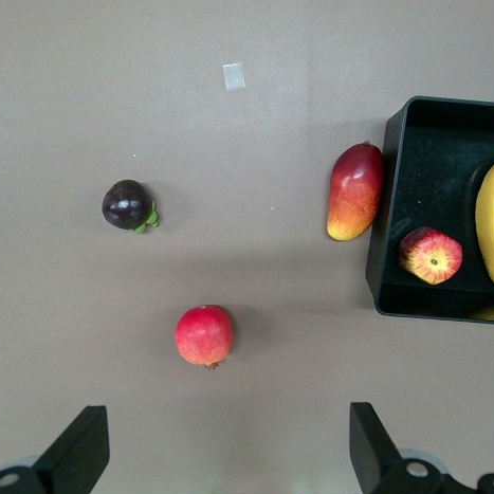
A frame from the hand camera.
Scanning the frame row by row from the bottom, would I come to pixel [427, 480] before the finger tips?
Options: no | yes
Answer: yes
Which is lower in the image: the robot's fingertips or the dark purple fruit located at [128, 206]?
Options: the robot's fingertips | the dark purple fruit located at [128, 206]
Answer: the robot's fingertips
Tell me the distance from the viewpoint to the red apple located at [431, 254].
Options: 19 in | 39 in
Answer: 19 in
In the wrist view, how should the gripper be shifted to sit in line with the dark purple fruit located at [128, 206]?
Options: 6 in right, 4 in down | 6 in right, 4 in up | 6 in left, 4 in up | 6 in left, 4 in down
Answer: 6 in left, 4 in up
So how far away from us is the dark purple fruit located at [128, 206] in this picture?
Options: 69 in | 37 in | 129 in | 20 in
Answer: 20 in
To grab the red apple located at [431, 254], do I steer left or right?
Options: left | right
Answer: right
